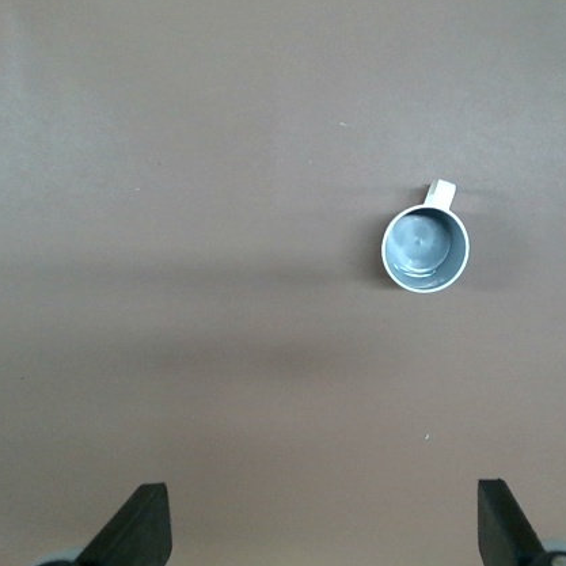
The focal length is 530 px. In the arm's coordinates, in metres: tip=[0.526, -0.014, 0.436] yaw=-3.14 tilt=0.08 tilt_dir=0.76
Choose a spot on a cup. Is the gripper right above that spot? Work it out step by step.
Cup: pixel (425, 249)
Spot straight below the gripper: (370, 282)
Error right in the image: about 0.062 m
Error up in the image: about 0.040 m
Image right, in the arm's axes = (cos(yaw), sin(yaw)) = (cos(-3.14), sin(-3.14)) = (-1.000, -0.002)
Image up, in the arm's axes = (-sin(yaw), cos(yaw)) = (0.002, -1.000)
Move = error right * image right + error up * image up = 0.062 * (-1.000, -0.002) + 0.040 * (0.002, -1.000) = (-0.062, -0.040) m
Goal = tip + move = (0.526, -0.014) + (-0.062, -0.040) = (0.464, -0.054) m
Length of the move = sqrt((-0.062)^2 + (-0.040)^2) = 0.074 m
Lined up (within 0.02 m)? 0.074 >= 0.02, so no
